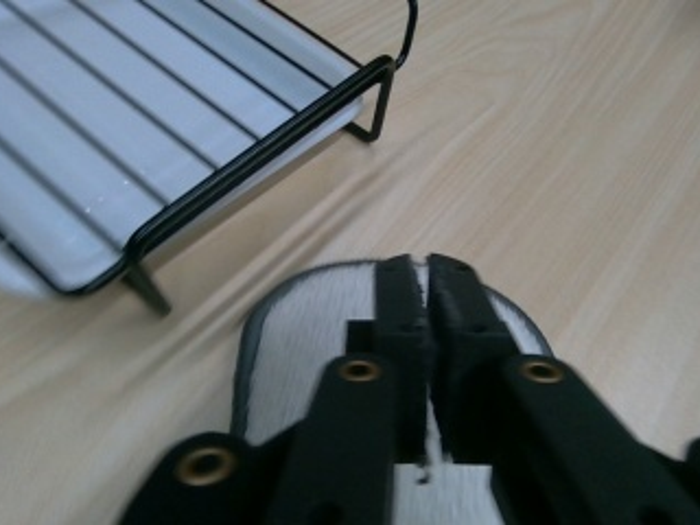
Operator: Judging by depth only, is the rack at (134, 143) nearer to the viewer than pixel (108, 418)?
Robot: no
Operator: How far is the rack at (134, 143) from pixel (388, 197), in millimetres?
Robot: approx. 99 millimetres
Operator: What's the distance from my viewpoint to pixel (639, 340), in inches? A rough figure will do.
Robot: approx. 7 inches
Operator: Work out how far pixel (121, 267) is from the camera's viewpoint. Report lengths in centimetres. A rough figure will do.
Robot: approx. 12 centimetres
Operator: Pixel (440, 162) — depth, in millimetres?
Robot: approx. 202 millimetres
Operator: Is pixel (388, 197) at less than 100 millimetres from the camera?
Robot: no
